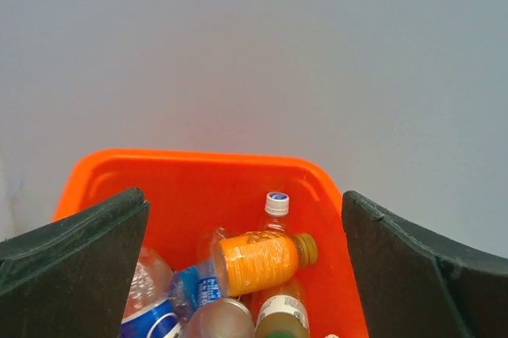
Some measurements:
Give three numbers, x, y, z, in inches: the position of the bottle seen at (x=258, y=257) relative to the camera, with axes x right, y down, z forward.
[0.2, 4.3, 14.4]
